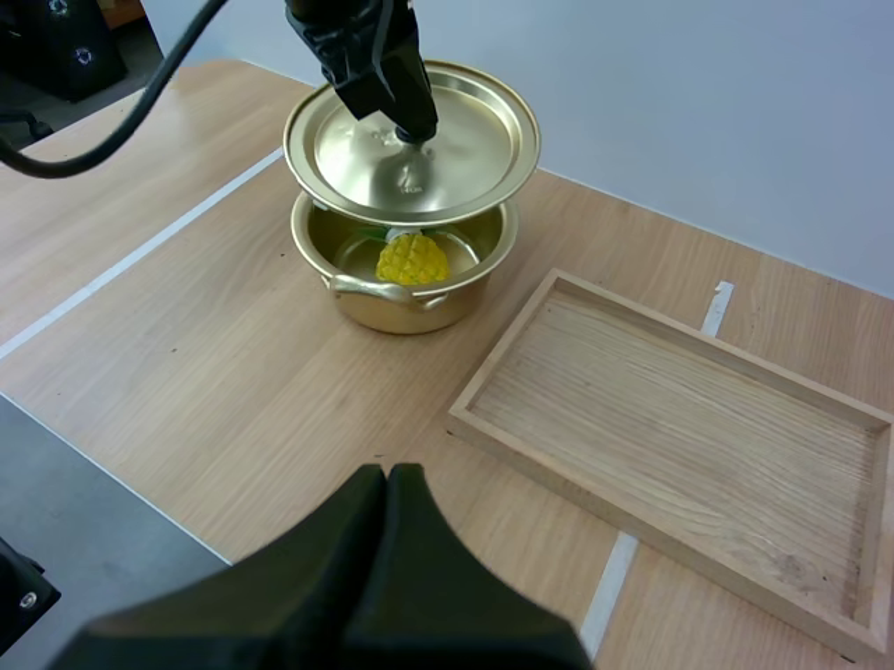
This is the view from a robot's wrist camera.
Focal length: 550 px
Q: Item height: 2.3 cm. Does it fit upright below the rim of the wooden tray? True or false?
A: false
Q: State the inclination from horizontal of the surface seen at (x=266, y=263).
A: around 0 deg
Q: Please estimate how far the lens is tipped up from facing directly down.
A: around 38 deg
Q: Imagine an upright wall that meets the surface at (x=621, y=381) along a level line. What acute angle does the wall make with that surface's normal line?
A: around 0 deg
